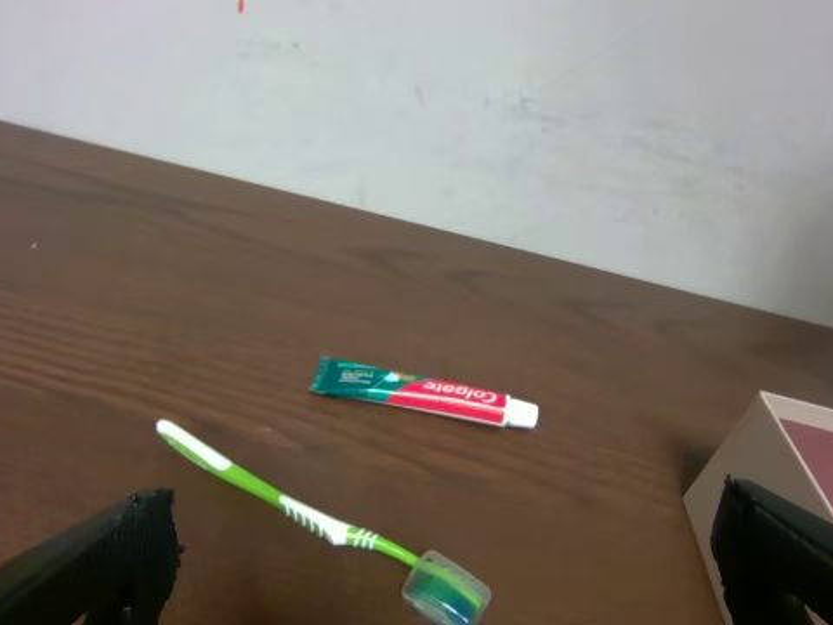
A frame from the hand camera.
### Please report the distance between the fingertips and the toothpaste tube at 351,381. Answer in a sentence.
The gap from the gripper tips to the toothpaste tube at 351,381 is around 27.1 cm.

### What left-right and up-down translation of the end effector aligns it with the toothbrush at 448,592, leaving depth alone? Answer in a sentence.
In the wrist camera view, aligning the jaws with the toothbrush at 448,592 takes a move of 0.7 cm right and 15.1 cm down.

### What's the forward offset of the toothbrush at 448,592 from the fingertips along the tool axis? Answer in a sentence.
The axial distance from the jaws to the toothbrush at 448,592 is 10.0 cm.

